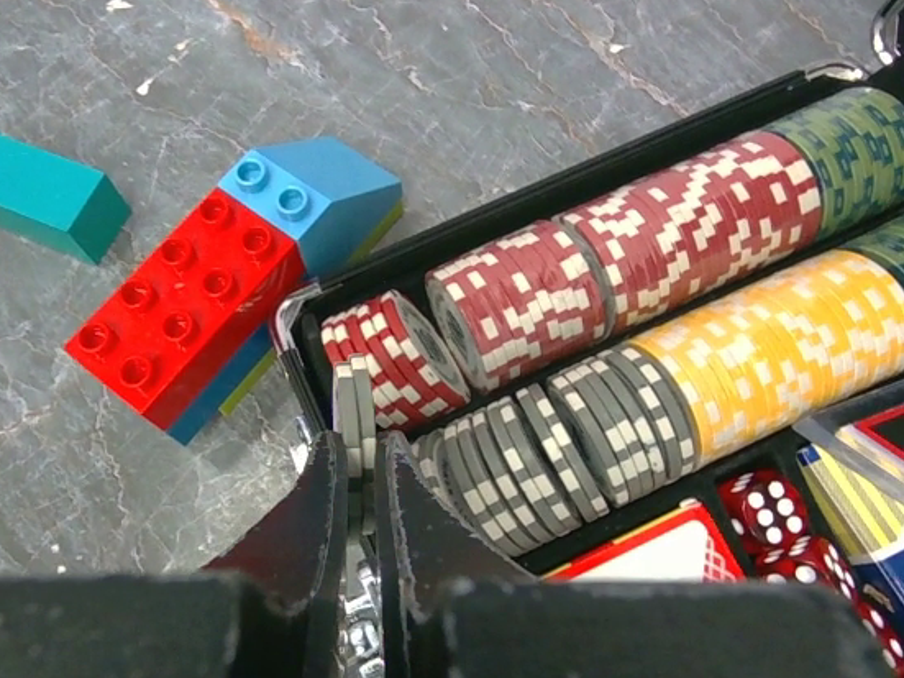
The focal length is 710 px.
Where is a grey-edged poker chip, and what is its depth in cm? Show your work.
Location: (537, 407)
Opposite edges: (525, 387), (595, 517)
Size in the image = √((595 - 525)² + (517 - 387)²) = 148 px
Actual size ≈ 3.8 cm
Depth = focal length · actual size / size in the image = 710 · 3.8 / 148 = 18.2 cm
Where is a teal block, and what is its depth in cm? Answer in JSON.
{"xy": [40, 194], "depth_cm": 23.8}
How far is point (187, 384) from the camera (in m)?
0.196
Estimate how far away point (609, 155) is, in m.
0.218
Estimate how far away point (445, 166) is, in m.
0.261
